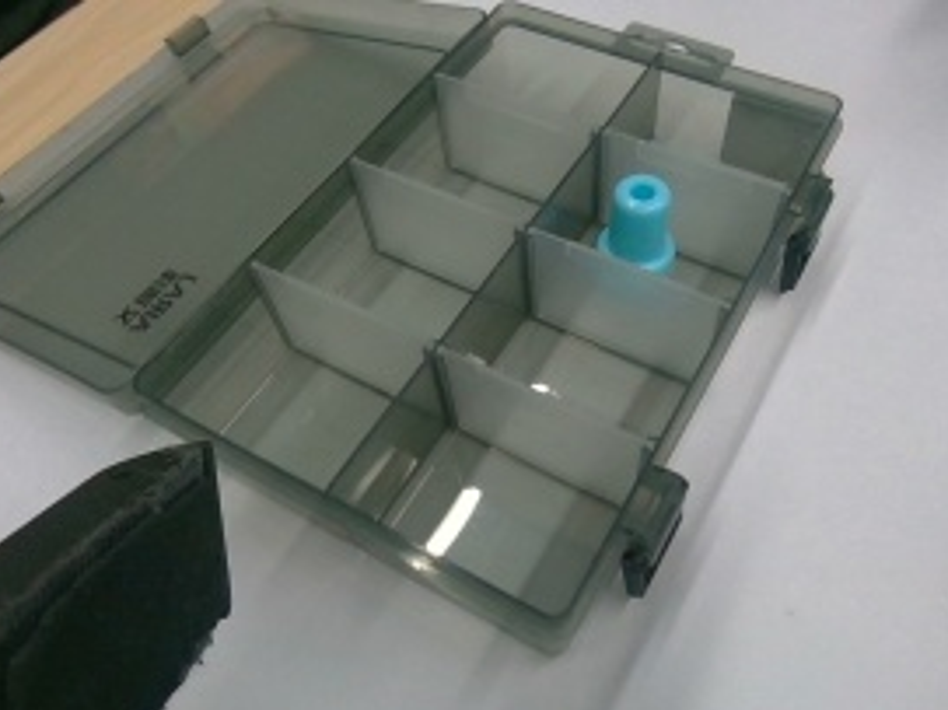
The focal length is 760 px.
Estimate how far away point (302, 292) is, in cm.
21.5
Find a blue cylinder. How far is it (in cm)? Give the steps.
Location: (634, 236)
Opposite edges: (610, 223), (666, 223)
Size in pixels = 666 - 610 = 56 px
True size ~ 1.7 cm
Depth = focal length * true size / size in pixels = 760 * 1.7 / 56 = 23.1 cm
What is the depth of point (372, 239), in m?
0.266
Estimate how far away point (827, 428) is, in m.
0.235
